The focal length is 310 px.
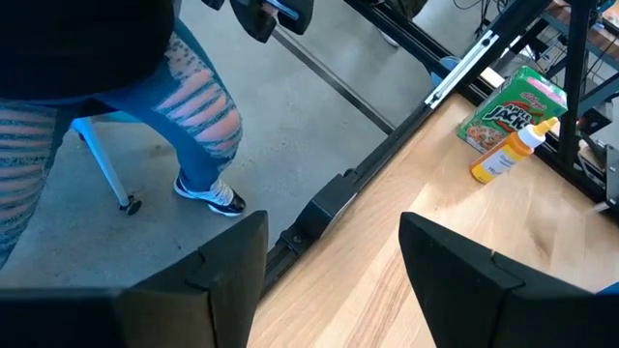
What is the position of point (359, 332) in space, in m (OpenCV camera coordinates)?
(0.045, 0.138, 0.272)

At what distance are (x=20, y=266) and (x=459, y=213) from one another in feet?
3.839

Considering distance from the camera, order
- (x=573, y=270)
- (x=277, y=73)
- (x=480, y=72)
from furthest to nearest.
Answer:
(x=277, y=73)
(x=480, y=72)
(x=573, y=270)

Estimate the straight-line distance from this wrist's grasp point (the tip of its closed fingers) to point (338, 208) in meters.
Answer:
0.158

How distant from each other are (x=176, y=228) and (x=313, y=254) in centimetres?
95.4

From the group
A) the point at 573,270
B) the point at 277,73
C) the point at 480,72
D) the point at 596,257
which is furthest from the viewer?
the point at 277,73

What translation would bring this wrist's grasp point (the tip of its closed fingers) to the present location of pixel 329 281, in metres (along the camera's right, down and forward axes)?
(0.009, 0.082, 0.179)

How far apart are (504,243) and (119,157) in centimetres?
126.0

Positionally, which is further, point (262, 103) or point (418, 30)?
point (262, 103)

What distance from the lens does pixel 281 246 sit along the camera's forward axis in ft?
0.943

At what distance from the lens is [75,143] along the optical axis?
1.169 metres

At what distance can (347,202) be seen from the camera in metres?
0.274

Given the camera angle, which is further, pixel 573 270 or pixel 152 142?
pixel 152 142

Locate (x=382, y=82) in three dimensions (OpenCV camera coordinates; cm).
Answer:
(49.3, -59.6, 207.7)

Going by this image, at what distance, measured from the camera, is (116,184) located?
3.337ft

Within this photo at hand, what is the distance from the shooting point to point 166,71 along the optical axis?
1.959ft

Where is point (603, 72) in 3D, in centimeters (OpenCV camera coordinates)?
(151.4, -51.2, 160.3)

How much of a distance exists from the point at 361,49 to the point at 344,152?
101.2cm

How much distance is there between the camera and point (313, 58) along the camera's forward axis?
77.65 inches

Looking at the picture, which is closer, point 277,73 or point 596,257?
point 596,257

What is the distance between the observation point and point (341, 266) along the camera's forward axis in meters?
0.302

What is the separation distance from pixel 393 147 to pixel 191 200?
964 mm

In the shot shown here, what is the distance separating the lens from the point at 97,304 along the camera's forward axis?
0.034 metres

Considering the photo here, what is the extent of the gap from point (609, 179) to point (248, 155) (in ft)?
3.803

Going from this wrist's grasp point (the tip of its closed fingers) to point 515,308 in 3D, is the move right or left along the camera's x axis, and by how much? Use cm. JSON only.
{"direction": "right", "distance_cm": 2.6}

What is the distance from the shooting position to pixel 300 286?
0.277m

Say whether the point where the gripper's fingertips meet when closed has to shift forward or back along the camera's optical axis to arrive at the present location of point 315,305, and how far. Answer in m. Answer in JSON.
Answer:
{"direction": "forward", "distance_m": 0.163}
